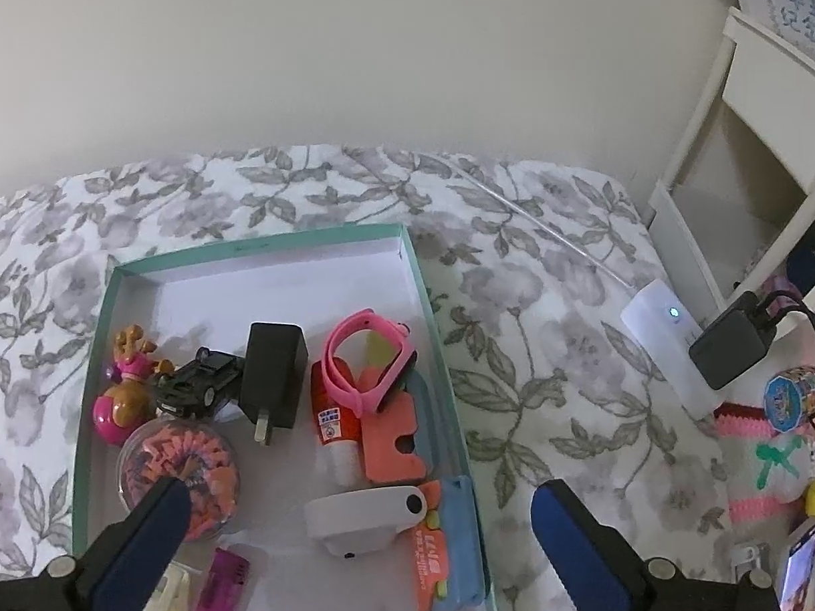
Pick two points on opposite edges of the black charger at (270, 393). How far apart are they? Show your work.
True size ≈ 6.8 cm
Endpoints: (262, 443), (282, 323)
Apparent size = √((282 − 262)² + (443 − 323)²) = 122 px
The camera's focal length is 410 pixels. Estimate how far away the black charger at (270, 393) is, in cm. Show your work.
Depth = focal length × true size / apparent size = 410 × 6.8 / 122 = 22.9 cm
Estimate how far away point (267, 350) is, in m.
0.23
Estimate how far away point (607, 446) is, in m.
0.24
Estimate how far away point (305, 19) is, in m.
0.29
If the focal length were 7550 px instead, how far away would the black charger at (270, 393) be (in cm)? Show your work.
Depth = focal length × true size / apparent size = 7550 × 6.8 / 122 = 420.8 cm
